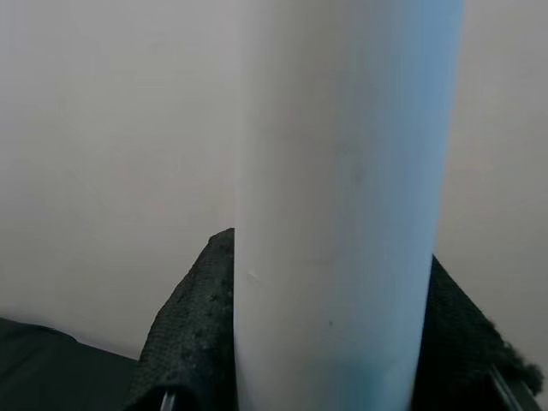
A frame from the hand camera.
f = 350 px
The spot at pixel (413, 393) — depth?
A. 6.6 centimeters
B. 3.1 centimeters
A
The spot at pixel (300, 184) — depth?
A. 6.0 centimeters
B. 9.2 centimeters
A
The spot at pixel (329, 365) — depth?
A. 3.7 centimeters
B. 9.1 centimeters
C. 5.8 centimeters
C
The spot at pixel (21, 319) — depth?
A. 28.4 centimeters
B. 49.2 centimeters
B
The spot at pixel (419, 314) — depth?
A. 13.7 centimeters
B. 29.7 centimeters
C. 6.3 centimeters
C
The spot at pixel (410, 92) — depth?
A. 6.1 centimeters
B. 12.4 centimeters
A
